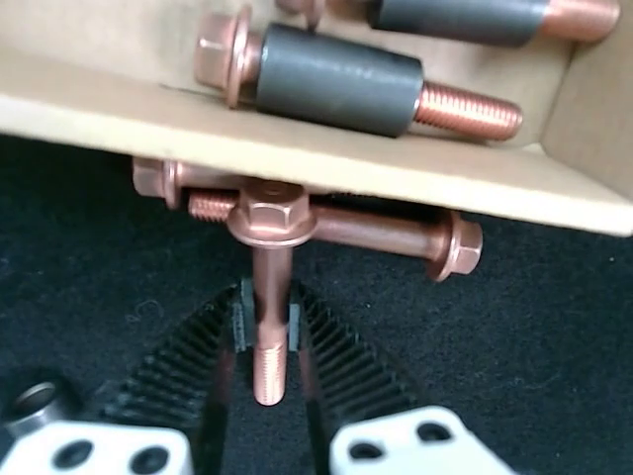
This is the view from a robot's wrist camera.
I need to know if the cardboard box at column 416, row 180 is closer than 2in to the camera.
Nope
What's the camera's distance to the copper bolt at column 270, row 369? No need to be exact.
5in
Does the spot at pixel column 571, row 319 appear deeper in the image than the spot at pixel column 222, row 52?
Yep
Say how far the spot at pixel column 541, row 419 is from the copper bolt at column 270, row 369. No need to be exact.
4in
